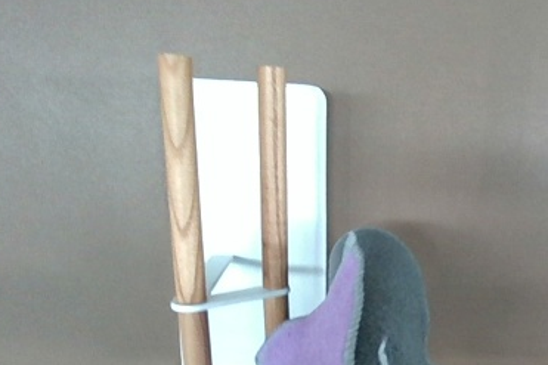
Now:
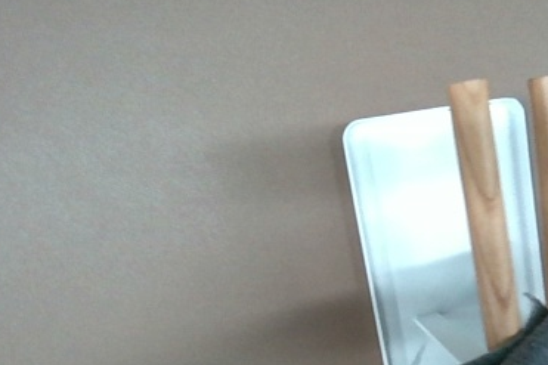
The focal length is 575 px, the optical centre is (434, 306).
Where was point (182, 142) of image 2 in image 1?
[27, 64]
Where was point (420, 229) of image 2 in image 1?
[223, 180]
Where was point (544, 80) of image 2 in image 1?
[264, 68]
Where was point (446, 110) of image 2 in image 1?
[258, 84]
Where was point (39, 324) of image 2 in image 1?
out of view
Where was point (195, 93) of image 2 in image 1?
[44, 26]
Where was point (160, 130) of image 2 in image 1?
[9, 50]
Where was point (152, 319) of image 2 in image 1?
out of view
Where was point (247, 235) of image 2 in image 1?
[74, 153]
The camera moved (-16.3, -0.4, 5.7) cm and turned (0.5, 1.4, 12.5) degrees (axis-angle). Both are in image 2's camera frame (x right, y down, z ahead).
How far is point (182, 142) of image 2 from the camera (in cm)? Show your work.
Same point in image 1: (27, 64)
Lens distortion: small
Corrected for the turn = (27, 64) rotated by (-0.5, -1.4, -12.5) degrees = (-36, 162)
Shift in x = -36 - 182 = -218 px
Pixels from centre = -36 - 434 = -470 px
Depth = (focal length * move right - pixels from centre * move ahead) / shift = (575 * (-16.3) - (-470) * 5.7) / (-218) = (-9372.5 - (-2679)) / (-218) = -6693.5 / (-218) = 30.7 cm
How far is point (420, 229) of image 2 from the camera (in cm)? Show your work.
Same point in image 1: (223, 180)
Lens distortion: small
Corrected for the turn = (223, 180) rotated by (-0.5, -1.4, -12.5) degrees = (185, 235)
Shift in x = 185 - 420 = -235 px
Pixels from centre = 185 - 434 = -249 px
Depth = (focal length * move right - pixels from centre * move ahead) / shift = (575 * (-16.3) - (-249) * 5.7) / (-235) = (-9372.5 - (-1419.3)) / (-235) = -7953.2 / (-235) = 33.8 cm
